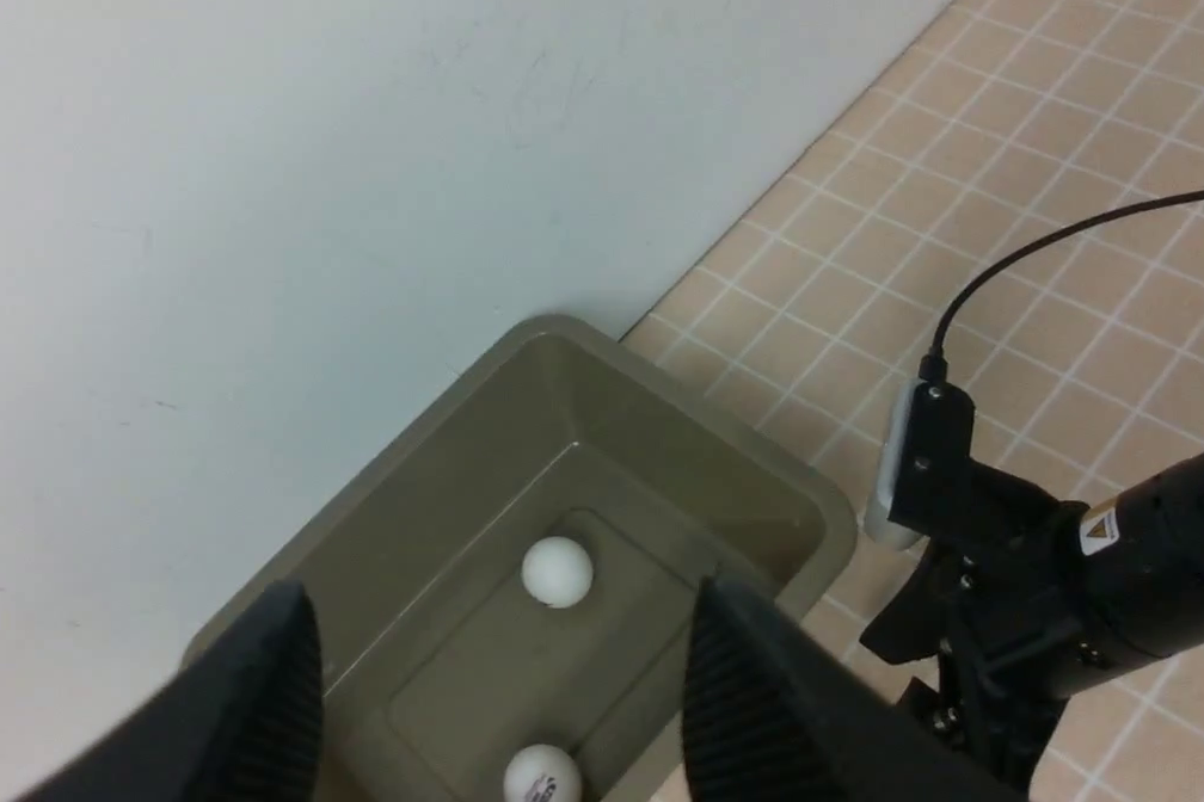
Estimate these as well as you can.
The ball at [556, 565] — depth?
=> approximately 583 mm
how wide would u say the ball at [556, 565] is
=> approximately 38 mm
